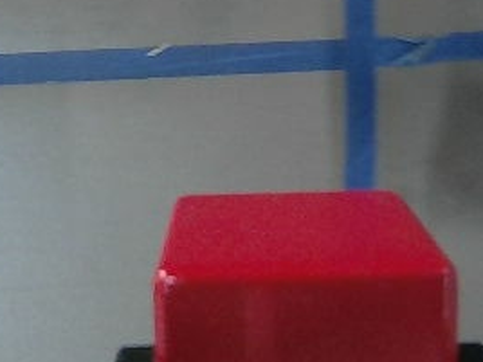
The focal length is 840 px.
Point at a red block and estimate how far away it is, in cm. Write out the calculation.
Position in the image: (309, 353)
Endpoints: (155, 355), (455, 355)
Size in pixels = 455 − 155 = 300 px
Real size ≈ 5.1 cm
Distance = focal length × real size / size in pixels = 840 × 5.1 / 300 = 14.3 cm
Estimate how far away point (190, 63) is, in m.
0.264
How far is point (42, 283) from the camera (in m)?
0.273
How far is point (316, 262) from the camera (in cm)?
14.5
